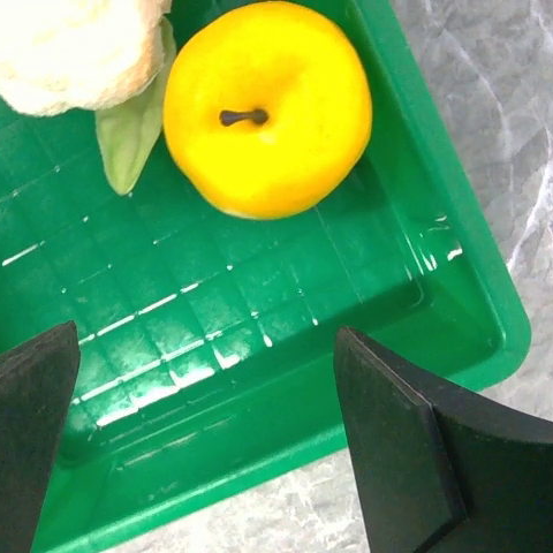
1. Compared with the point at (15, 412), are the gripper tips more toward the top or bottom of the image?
Top
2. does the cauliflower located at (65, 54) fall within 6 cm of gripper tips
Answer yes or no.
No
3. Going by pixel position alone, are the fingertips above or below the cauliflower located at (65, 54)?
Below
